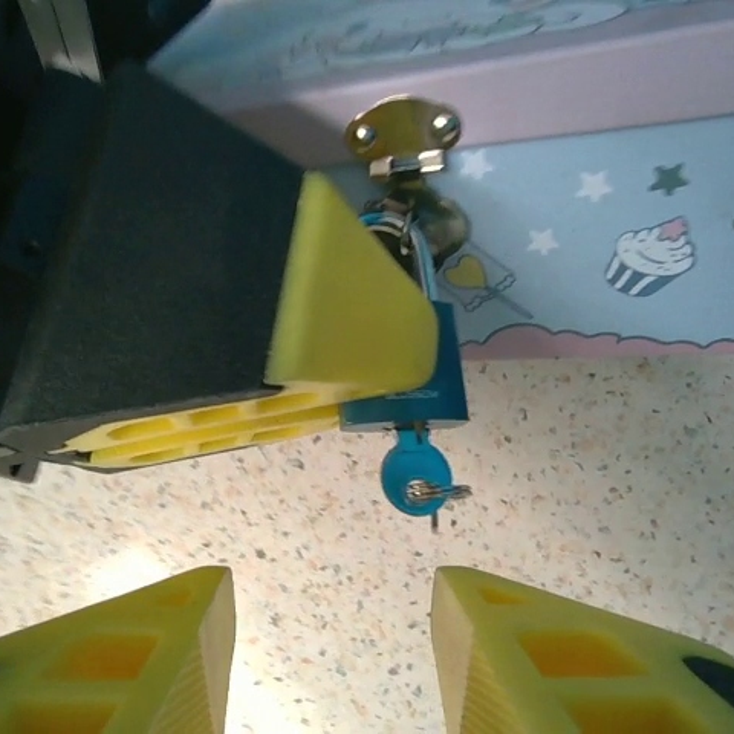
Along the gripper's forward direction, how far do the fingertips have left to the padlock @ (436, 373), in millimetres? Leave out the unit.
35
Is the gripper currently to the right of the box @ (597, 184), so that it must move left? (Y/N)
N
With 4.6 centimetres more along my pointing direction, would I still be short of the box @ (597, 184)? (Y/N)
Y
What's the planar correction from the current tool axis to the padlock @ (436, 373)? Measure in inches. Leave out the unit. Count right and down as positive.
[0.8, -0.8]
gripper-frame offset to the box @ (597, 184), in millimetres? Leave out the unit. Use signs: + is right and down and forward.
[56, -52, 62]
